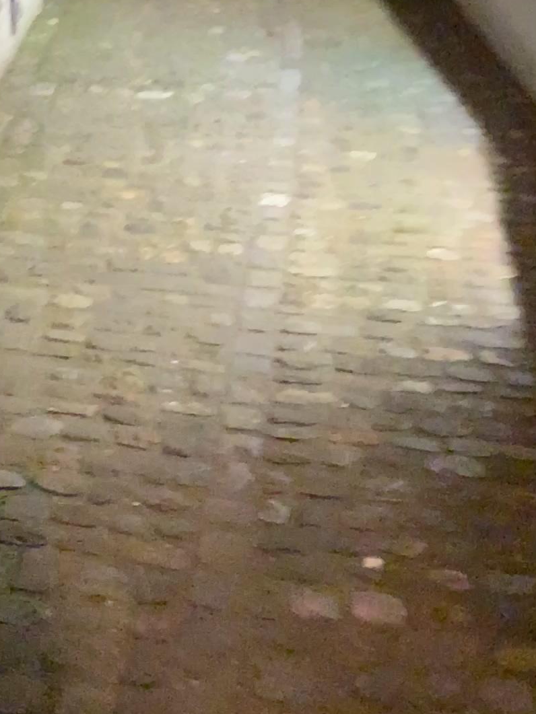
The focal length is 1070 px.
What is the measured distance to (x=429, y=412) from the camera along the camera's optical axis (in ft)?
7.25

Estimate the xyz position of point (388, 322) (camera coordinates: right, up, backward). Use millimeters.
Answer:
(286, 82, -2531)

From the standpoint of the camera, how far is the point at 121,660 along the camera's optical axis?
5.25 ft

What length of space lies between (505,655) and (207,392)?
85 cm

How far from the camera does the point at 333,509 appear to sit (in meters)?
1.94

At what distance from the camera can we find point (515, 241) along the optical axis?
2.95 meters

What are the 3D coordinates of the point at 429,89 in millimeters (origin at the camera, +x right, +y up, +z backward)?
(625, 1033, -4117)

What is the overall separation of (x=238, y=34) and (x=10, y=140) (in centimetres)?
158

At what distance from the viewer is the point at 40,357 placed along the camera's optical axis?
2297mm

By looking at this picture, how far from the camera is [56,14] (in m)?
4.70

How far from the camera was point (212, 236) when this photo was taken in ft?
9.50

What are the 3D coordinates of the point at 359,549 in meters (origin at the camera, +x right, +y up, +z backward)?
(0.16, -0.33, -1.85)

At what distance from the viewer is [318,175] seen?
10.9ft

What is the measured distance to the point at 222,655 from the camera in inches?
63.9
